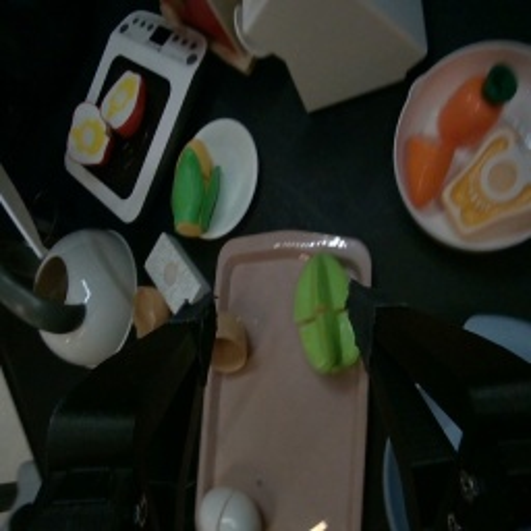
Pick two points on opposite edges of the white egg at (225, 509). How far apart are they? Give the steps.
Real size ≈ 4.5 cm
Edges: (200, 509), (256, 509)
Size in pixels = 256 - 200 = 56 px
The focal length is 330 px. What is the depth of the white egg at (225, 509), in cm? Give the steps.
Depth = focal length · real size / size in pixels = 330 · 4.5 / 56 = 26.5 cm
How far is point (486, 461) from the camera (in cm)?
6.9
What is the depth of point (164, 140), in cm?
32.8
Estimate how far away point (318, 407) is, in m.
0.260
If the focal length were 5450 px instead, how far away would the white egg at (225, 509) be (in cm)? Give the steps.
Depth = focal length · real size / size in pixels = 5450 · 4.5 / 56 = 437.9 cm
